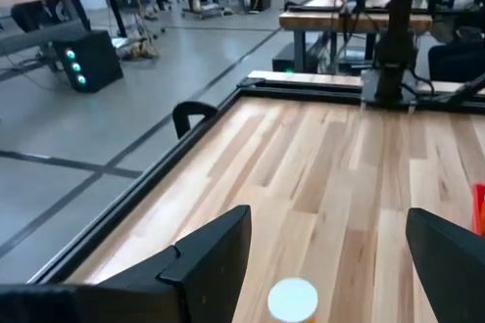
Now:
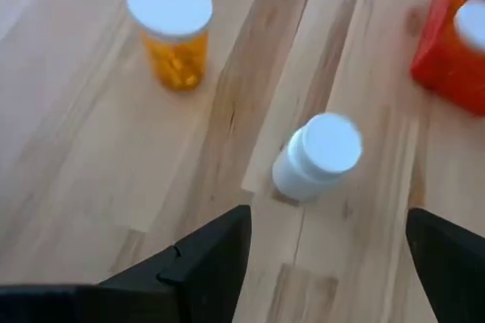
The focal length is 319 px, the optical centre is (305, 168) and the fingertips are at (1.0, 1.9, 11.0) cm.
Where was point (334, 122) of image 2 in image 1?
out of view
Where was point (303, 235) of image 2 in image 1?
out of view
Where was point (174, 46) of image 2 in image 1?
out of view
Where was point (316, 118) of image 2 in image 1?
out of view
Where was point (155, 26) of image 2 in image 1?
[283, 318]
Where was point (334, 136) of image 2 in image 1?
out of view
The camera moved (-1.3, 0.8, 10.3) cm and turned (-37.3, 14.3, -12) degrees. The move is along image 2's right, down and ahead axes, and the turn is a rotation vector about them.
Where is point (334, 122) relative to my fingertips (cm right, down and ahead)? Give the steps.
Match in image 1: out of view, so can't triangulate
Depth by eye ≈ 17.9 cm
Right of the camera = (x - centre x) · depth / focal length = (334 - 305) · 17.9 / 319 = 1.6 cm
Down from the camera = (y - centre y) · depth / focal length = (122 - 168) · 17.9 / 319 = -2.6 cm
From the fingertips = (right, down, depth) - fingertips = (1.6, -2.6, 17.9) - (1.0, 1.9, 11.0) = (0.6, -4.5, 6.9) cm
Would the fingertips close on that exact spot? no
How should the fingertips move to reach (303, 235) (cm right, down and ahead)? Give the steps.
Match in image 1: out of view, so can't triangulate
Depth by eye ≈ 22.7 cm
Right of the camera = (x - centre x) · depth / focal length = (303 - 305) · 22.7 / 319 = -0.1 cm
Down from the camera = (y - centre y) · depth / focal length = (235 - 168) · 22.7 / 319 = 4.8 cm
From the fingertips = (right, down, depth) - fingertips = (-0.1, 4.8, 22.7) - (1.0, 1.9, 11.0) = (-1.1, 2.9, 11.7) cm
Would the fingertips close on that exact spot? no
